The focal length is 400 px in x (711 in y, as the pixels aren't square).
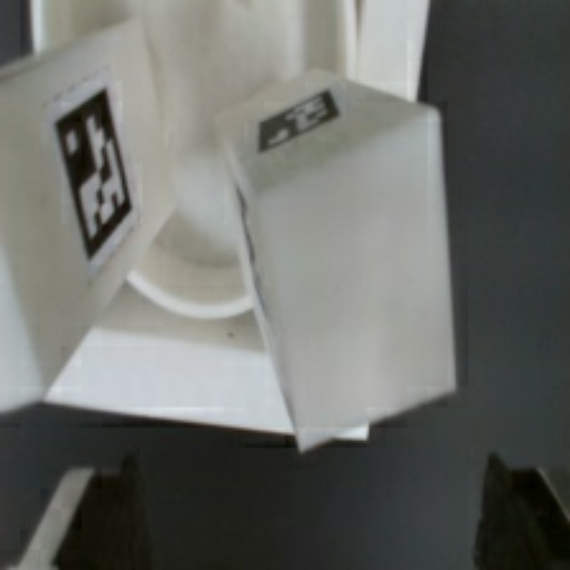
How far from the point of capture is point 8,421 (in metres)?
0.192

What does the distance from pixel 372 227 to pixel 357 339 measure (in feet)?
0.045

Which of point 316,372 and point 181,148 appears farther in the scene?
point 181,148

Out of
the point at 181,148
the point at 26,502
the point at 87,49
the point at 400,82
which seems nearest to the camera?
the point at 87,49

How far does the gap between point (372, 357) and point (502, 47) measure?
0.120 meters

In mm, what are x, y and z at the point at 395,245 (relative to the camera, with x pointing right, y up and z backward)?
(20, 4, -77)

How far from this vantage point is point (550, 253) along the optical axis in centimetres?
18.2

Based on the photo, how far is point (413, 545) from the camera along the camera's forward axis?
219 mm

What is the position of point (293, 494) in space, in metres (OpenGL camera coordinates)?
(0.003, -0.062, -0.208)

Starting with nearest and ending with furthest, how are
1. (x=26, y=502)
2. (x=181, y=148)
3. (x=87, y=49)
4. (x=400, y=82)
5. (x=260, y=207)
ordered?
(x=260, y=207) → (x=87, y=49) → (x=400, y=82) → (x=181, y=148) → (x=26, y=502)

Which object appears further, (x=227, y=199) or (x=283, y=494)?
(x=283, y=494)

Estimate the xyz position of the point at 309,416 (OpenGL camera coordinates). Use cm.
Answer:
(0.4, -1.6, -8.5)

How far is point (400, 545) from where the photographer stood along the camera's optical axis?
218 millimetres

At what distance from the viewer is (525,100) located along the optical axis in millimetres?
166

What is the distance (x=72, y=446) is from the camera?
196 millimetres

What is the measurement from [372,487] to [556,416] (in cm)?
9.4

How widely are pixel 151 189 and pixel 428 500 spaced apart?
0.164 m

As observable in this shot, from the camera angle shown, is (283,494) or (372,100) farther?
(283,494)

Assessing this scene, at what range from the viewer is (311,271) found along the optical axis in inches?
3.05

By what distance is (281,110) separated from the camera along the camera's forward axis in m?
0.115

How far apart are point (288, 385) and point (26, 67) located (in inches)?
2.70

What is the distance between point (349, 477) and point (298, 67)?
0.391ft

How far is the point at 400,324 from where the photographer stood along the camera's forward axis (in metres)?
0.081
